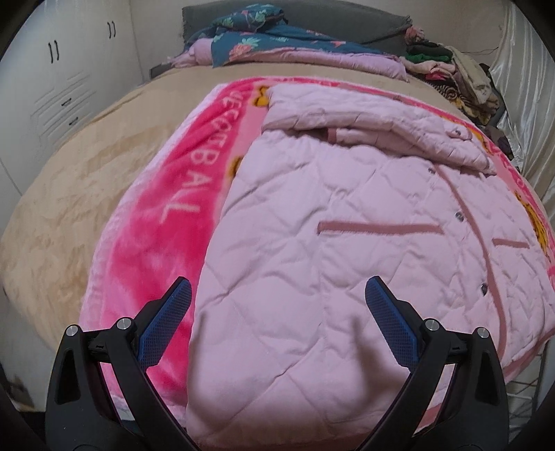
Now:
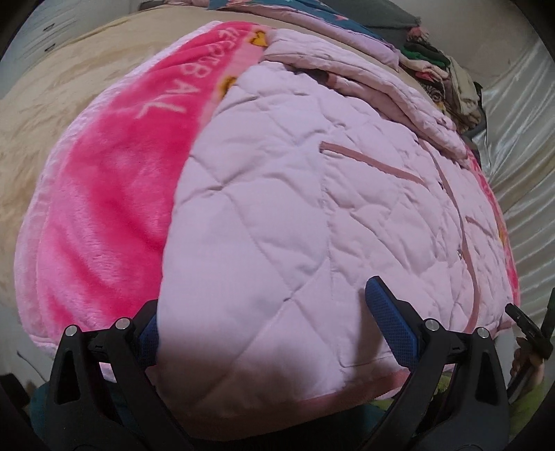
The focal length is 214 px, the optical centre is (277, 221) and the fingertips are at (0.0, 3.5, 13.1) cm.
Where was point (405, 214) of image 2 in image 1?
[408, 276]
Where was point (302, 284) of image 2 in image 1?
[294, 363]
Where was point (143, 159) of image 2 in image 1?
[172, 260]
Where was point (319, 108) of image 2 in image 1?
[319, 177]
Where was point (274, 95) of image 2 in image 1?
[272, 180]
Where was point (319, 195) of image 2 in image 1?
[315, 281]
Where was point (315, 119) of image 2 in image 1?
[314, 195]
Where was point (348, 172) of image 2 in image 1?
[343, 251]
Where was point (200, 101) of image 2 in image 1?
[211, 195]
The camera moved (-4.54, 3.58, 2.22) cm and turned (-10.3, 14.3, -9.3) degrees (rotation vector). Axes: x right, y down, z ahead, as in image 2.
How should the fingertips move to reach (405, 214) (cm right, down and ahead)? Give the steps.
In image 1: (408, 276)
Lens distortion: noticeable, but triangulation still works here
Corrected for the turn = (408, 276) rotated by (10.3, -14.3, 9.3) degrees = (334, 246)
Parallax in x = 334 − 405 = -71 px
Pixels from centre = 334 − 277 = 57 px
Depth = (focal length × move right − pixels from centre × move ahead) / parallax = (214 × (-4.54) − 57 × 2.22) / (-71) = (-971.56 − 126.54) / (-71) = -1098.1 / (-71) = 15.5 cm
Right of the camera ≈ 10.7 cm
Down from the camera ≈ -0.5 cm
From the fingertips = (right, down, depth) − fingertips = (10.7, -0.5, 15.5) − (0.0, 3.5, 13.1) = (10.7, -4.0, 2.4) cm
Is that point where the fingertips would close? no
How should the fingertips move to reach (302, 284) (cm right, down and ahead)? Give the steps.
In image 1: (294, 363)
Lens distortion: noticeable, but triangulation still works here
Corrected for the turn = (294, 363) rotated by (10.3, -14.3, 9.3) degrees = (222, 312)
Parallax in x = 222 − 302 = -80 px
Pixels from centre = 222 − 277 = -55 px
Depth = (focal length × move right − pixels from centre × move ahead) / parallax = (214 × (-4.54) − (-55) × 2.22) / (-80) = (-971.56 − (-122.1)) / (-80) = -849.46 / (-80) = 10.6 cm
Right of the camera ≈ 1.3 cm
Down from the camera ≈ 3.3 cm
From the fingertips = (right, down, depth) − fingertips = (1.3, 3.3, 10.6) − (0.0, 3.5, 13.1) = (1.3, -0.2, -2.5) cm
Is that point where the fingertips would close? yes
